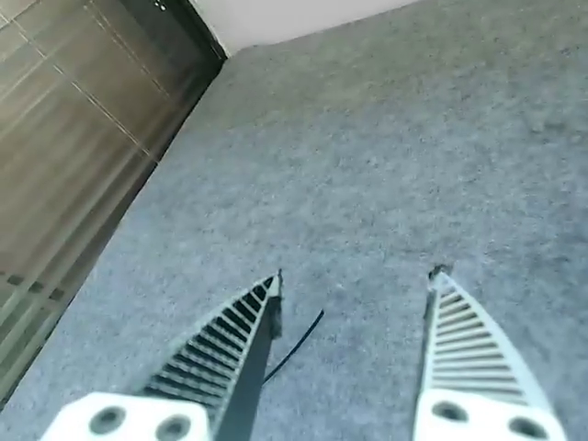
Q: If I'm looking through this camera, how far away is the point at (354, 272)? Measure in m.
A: 0.276 meters.
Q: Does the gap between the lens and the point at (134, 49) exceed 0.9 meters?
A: No.
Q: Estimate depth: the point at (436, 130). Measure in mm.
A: 311 millimeters.
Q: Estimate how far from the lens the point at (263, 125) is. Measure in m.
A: 0.439 meters.
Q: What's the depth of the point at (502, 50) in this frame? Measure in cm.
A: 32.3 centimeters.
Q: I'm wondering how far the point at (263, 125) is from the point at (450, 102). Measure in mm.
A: 194 millimeters.
